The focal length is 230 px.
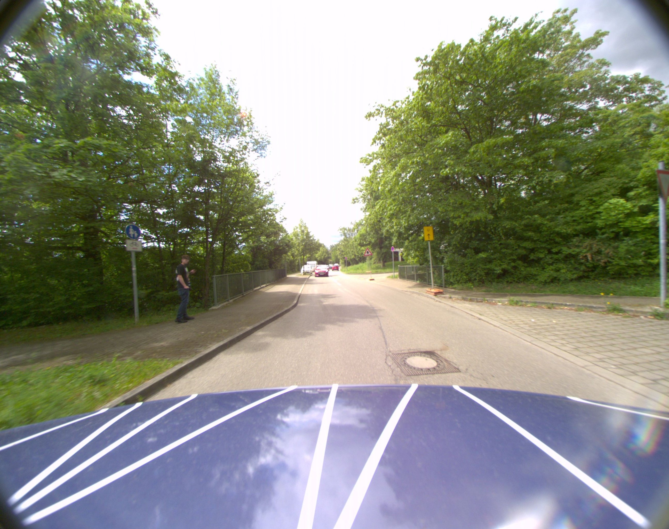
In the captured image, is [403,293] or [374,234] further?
[374,234]

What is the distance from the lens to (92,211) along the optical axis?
22.4 ft

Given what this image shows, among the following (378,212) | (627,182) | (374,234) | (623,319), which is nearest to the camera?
(623,319)

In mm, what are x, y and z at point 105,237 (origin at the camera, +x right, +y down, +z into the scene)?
(-8952, -1158, 9148)

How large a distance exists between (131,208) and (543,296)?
569 inches

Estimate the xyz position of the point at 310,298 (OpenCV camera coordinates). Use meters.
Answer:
(-1.27, 1.58, 11.81)

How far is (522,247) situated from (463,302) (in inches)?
136

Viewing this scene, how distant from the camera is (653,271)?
287 inches

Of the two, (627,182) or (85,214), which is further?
(627,182)

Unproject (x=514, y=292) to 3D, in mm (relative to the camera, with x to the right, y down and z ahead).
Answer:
(6963, 963, 9150)

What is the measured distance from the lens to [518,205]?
10.9 meters

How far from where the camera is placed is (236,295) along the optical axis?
34.6 feet

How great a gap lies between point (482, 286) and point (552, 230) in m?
3.20

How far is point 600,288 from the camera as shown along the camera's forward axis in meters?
7.74

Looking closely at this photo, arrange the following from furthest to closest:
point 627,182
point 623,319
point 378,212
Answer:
point 378,212, point 627,182, point 623,319

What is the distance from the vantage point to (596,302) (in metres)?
6.69

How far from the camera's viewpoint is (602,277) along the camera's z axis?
7.98 meters

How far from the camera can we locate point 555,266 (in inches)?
349

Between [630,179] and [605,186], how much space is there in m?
0.70

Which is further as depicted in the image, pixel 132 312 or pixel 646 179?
pixel 132 312

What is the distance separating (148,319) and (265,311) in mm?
3440

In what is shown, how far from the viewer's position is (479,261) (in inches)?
430

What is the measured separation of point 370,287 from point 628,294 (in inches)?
432
